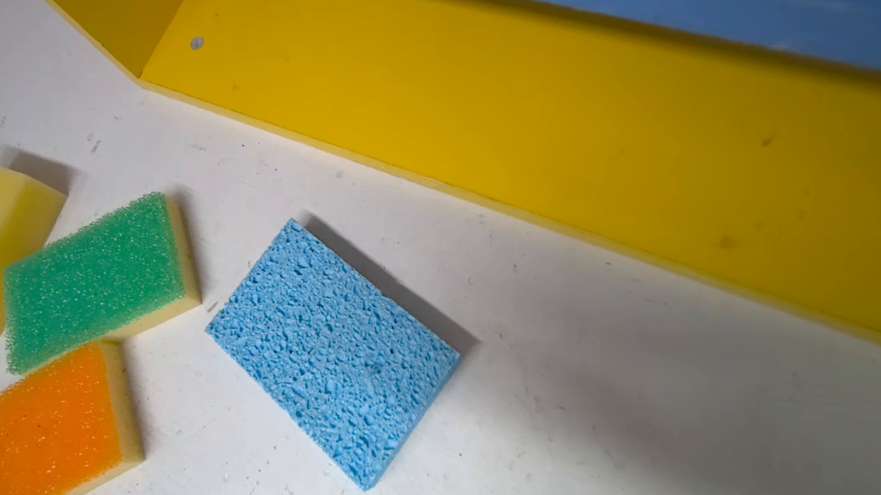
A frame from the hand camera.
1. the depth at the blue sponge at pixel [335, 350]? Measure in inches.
Depth: 8.7 in.
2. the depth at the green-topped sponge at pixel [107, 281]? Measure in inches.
Depth: 10.0 in.
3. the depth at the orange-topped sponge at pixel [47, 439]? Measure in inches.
Depth: 9.3 in.
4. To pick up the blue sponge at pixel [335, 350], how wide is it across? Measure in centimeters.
7.3 cm wide.
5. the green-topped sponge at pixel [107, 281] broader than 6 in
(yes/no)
No
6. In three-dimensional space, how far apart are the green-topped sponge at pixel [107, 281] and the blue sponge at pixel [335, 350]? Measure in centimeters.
roughly 14.7 cm
